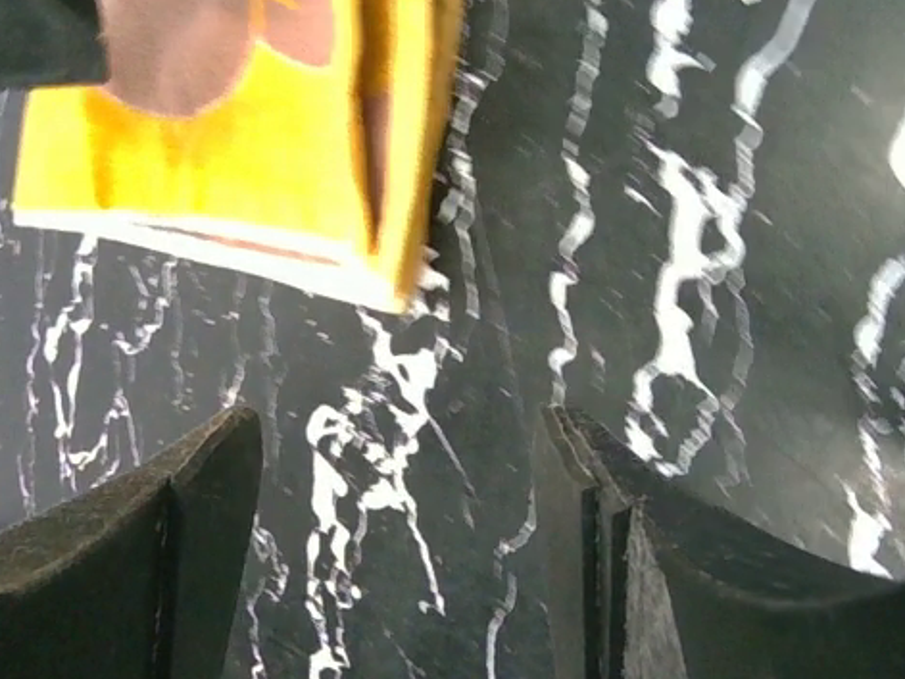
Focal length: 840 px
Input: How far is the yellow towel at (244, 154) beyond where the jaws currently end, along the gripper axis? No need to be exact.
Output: About 7 inches, forward only.
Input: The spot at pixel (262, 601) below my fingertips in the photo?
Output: Yes.
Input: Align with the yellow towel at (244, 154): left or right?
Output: Left.
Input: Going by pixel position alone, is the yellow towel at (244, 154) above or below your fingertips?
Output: In the picture, the yellow towel at (244, 154) is above the fingertips.
